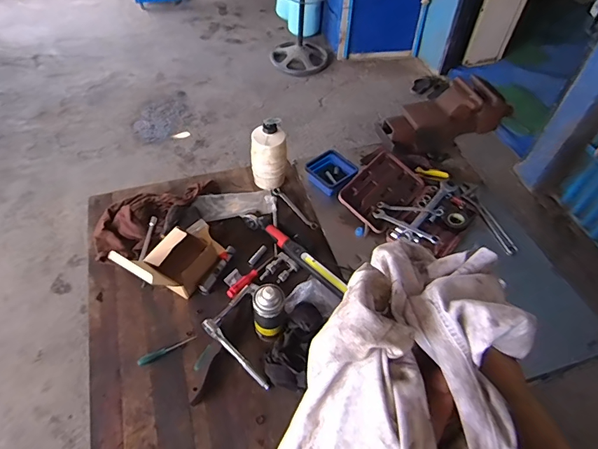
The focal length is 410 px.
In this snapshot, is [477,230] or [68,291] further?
[68,291]

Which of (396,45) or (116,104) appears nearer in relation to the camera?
(116,104)

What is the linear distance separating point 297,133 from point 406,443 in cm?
224.8

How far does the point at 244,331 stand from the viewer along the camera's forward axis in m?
0.919

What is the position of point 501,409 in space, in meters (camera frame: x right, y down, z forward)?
(0.134, 0.123, 0.280)

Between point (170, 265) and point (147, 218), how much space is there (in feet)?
0.592

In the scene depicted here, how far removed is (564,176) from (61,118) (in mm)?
2609

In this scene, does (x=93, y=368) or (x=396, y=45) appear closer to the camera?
(x=93, y=368)

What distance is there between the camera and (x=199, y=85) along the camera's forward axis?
2.510m

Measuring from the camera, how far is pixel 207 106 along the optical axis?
239.3 centimetres

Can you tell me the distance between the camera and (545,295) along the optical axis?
0.958 m

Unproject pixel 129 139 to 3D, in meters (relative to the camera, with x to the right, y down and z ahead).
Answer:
(-0.940, -0.469, 2.245)

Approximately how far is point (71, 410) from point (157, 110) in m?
1.681

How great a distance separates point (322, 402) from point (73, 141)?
2378mm

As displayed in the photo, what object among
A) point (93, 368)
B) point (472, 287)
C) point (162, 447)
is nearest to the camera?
point (472, 287)

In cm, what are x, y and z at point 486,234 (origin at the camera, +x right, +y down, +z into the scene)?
(46.4, 2.4, 104.1)

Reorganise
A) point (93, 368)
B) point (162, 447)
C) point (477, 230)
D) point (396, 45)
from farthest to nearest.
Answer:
1. point (396, 45)
2. point (477, 230)
3. point (93, 368)
4. point (162, 447)

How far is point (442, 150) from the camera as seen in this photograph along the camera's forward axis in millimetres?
1215

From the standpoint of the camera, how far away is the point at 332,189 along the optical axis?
43.73 inches

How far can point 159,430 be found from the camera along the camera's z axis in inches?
31.82

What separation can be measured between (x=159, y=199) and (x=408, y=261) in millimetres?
905

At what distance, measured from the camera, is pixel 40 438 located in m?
1.400

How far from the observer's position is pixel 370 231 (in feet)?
3.450
